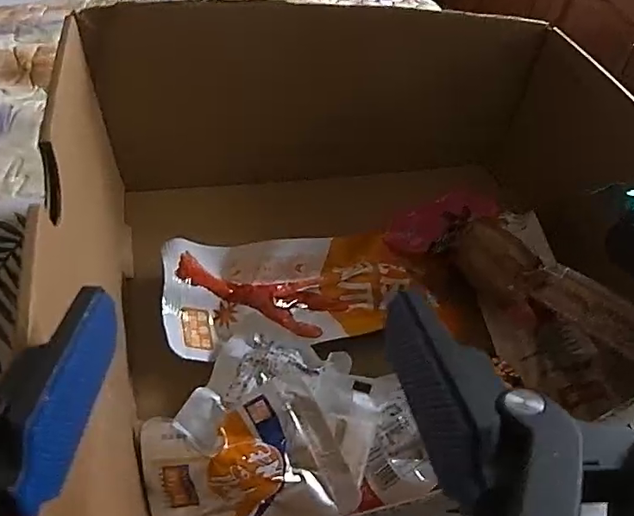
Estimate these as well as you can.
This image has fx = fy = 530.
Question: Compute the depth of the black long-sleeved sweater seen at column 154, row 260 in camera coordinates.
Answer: black long-sleeved sweater not visible

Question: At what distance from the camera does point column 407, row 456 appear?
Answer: 0.226 m

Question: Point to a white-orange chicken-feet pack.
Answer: column 286, row 287

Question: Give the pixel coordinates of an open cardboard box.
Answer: column 304, row 89

